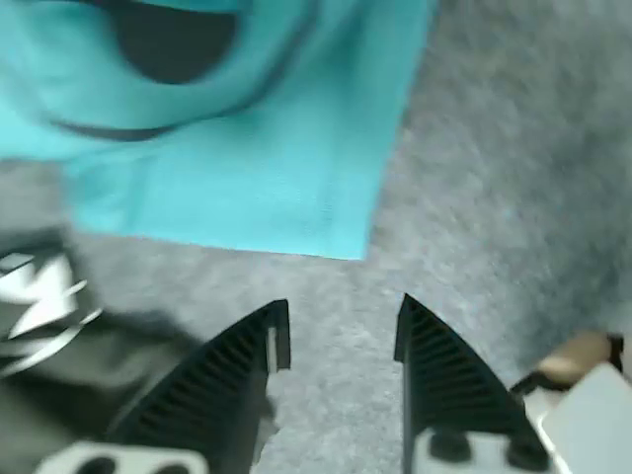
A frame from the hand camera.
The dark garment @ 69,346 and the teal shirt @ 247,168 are 10.2 centimeters apart.
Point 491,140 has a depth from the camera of 17.3 centimeters.
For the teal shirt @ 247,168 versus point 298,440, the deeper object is point 298,440.
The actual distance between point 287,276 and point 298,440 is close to 9.7 centimeters.
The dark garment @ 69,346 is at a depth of 18.0 centimeters.
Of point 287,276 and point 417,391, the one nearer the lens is point 417,391.
